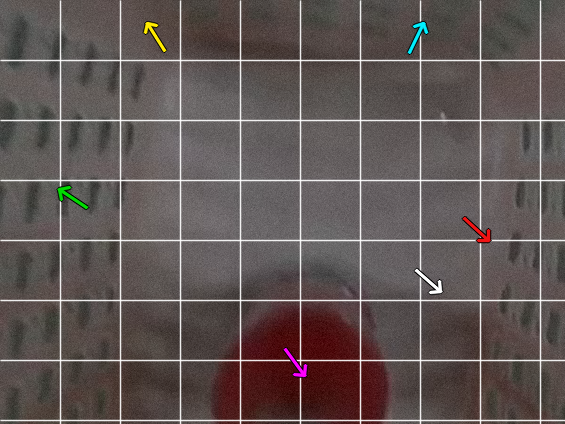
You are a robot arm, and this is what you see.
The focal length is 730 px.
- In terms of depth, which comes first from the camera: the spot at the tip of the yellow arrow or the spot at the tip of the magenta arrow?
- That would be the spot at the tip of the magenta arrow.
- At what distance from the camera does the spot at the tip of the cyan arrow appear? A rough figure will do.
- Depth: 27 cm.
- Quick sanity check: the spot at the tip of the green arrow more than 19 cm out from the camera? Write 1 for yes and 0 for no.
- 1
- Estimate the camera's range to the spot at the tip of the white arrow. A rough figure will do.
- 32 cm from the camera.
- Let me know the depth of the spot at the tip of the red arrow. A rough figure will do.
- Its depth is about 31 cm.
